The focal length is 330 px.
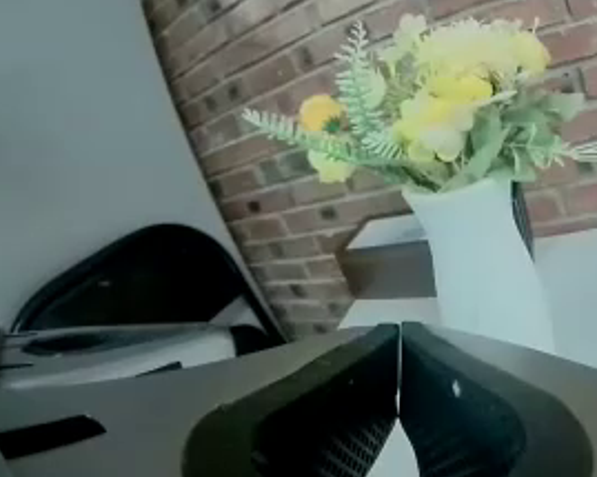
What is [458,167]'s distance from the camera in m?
0.182

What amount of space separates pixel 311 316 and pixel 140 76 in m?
0.654

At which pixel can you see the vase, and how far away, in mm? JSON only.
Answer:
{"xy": [484, 262], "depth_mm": 204}

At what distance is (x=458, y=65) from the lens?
162 millimetres

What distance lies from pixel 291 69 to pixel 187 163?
28.1 centimetres

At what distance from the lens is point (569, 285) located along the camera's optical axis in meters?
0.344

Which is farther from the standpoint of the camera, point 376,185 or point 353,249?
point 376,185

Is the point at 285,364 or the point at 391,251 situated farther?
the point at 391,251

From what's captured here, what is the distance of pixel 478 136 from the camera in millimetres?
166

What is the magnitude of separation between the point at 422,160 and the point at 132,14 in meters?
0.680

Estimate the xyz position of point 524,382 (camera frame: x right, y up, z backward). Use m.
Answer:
(0.049, -0.036, -0.065)

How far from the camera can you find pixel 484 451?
6.6 centimetres

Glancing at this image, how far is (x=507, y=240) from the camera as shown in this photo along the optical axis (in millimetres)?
196

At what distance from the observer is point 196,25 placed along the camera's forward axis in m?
0.612

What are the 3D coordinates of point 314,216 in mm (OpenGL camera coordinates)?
(30, 44, -687)

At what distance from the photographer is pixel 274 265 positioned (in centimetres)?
83.7

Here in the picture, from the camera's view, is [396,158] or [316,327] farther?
[316,327]

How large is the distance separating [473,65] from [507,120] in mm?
40
